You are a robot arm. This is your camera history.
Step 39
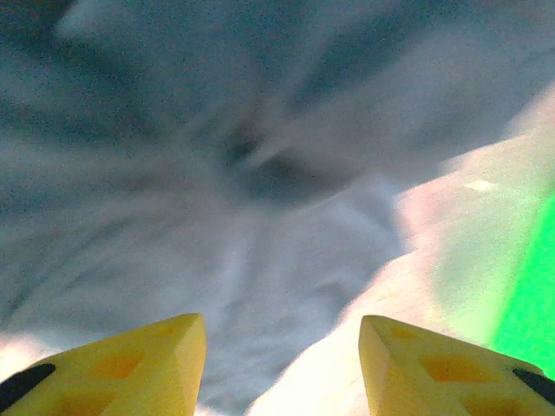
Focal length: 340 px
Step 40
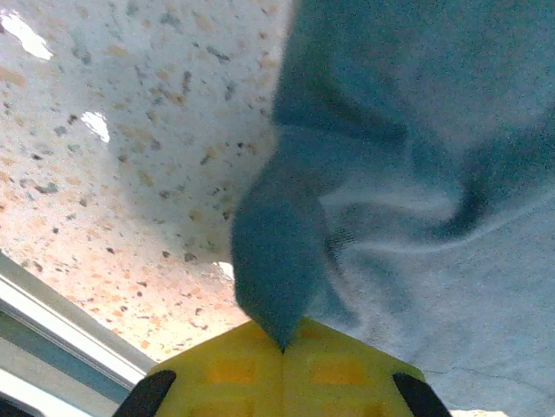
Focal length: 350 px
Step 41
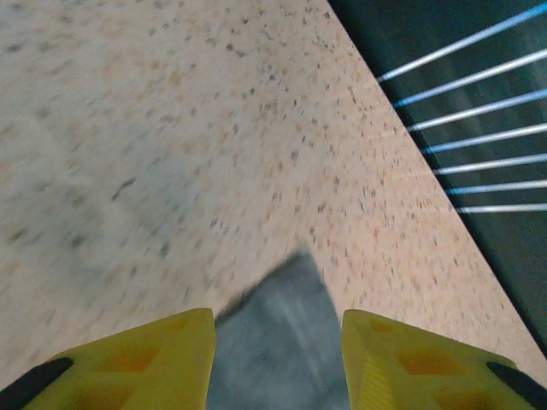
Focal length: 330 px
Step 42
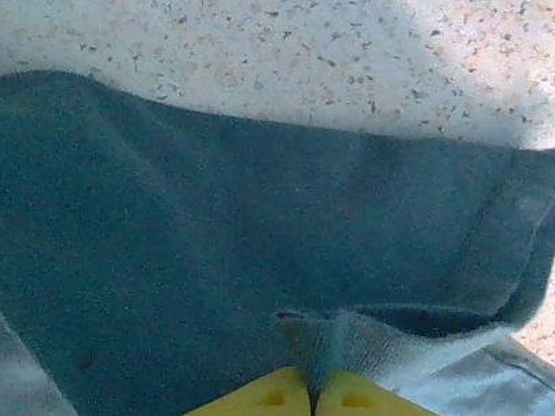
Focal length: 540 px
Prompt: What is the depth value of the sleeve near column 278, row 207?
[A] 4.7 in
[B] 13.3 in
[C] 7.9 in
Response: C

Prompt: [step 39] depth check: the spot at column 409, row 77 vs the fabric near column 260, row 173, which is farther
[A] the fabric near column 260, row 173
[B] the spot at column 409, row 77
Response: B

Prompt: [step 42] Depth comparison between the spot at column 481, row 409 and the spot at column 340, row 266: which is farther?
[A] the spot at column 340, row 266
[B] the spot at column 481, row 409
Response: B

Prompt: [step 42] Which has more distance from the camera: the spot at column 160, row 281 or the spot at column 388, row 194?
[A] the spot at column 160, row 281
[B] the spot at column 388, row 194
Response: B

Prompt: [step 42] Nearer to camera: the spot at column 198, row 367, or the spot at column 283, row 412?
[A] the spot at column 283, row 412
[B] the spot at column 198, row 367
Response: A

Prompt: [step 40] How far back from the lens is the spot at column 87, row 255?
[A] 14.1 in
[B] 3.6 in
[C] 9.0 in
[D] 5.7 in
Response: B

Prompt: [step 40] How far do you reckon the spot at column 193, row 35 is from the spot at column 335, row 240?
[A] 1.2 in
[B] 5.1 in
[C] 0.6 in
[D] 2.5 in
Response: D

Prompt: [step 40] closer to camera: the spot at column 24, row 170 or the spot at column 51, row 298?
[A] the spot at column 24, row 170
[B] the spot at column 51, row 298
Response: A

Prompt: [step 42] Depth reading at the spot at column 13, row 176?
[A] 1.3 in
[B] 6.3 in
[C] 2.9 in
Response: B

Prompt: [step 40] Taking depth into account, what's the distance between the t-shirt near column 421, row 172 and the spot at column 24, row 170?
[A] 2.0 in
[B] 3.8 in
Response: B

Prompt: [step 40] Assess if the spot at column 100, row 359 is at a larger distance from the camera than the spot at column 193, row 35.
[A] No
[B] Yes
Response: B

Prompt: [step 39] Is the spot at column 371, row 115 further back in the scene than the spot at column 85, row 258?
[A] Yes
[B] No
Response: A

